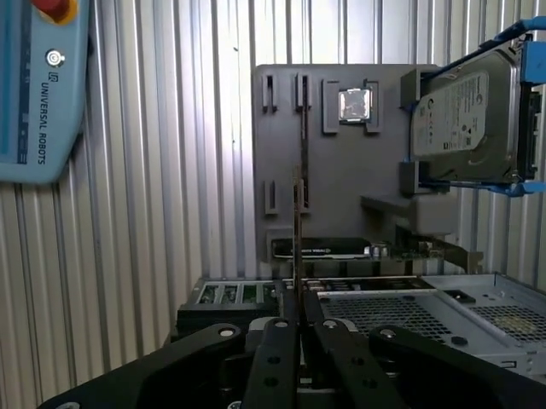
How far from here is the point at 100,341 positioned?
1.269 feet

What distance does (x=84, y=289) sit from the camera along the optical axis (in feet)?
1.248

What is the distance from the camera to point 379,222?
0.380 m

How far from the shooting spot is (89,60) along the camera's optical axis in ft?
1.156

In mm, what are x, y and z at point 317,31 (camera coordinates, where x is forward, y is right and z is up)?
(362, 48, 192)

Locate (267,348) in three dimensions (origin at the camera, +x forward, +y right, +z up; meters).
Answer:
(0.098, -0.002, -0.041)

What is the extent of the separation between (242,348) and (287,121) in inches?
11.38

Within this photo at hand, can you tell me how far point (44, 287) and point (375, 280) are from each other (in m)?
0.372

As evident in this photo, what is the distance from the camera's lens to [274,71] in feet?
1.166

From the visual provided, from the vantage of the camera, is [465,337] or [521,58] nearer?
[521,58]

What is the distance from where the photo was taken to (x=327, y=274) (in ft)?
1.286

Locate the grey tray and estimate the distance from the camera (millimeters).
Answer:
[342,175], 371 millimeters

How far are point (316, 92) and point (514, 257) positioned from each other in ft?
1.014

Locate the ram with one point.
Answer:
[296, 223]

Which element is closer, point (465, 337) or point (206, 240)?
point (465, 337)

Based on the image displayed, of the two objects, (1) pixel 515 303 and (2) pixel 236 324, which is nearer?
(2) pixel 236 324

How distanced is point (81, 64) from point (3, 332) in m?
0.312

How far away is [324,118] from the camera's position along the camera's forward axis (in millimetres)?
355

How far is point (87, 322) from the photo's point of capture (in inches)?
15.16
